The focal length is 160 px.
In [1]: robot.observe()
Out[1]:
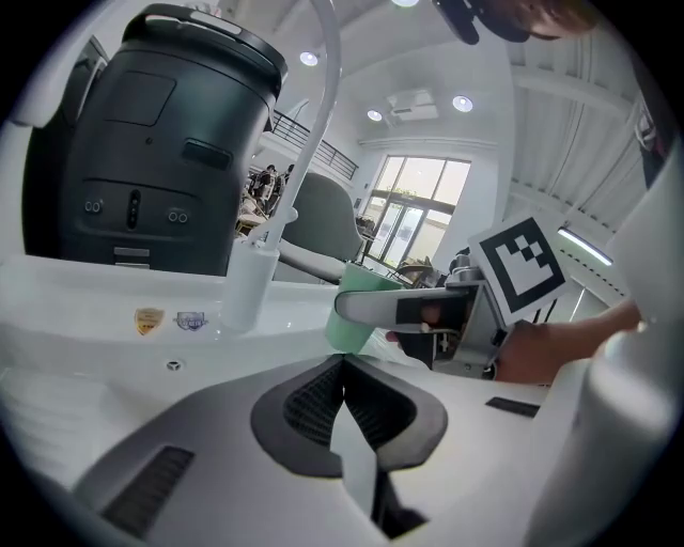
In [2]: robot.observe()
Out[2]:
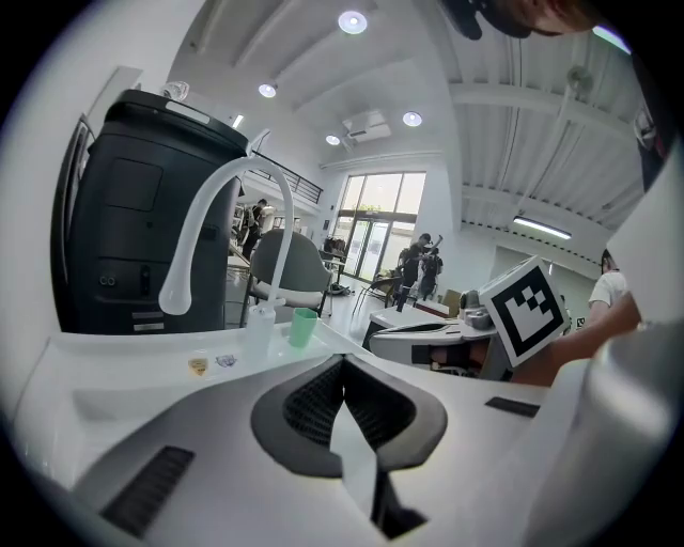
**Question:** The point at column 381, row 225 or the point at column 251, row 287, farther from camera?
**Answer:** The point at column 381, row 225.

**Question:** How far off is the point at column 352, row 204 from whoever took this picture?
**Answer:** About 576.9 cm.

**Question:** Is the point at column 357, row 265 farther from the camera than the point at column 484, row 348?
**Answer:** Yes.

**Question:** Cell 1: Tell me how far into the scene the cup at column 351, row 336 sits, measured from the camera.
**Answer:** About 15.8 cm.

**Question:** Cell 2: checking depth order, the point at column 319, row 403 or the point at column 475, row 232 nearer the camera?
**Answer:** The point at column 319, row 403.

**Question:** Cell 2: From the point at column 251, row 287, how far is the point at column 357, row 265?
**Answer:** About 483.8 cm.

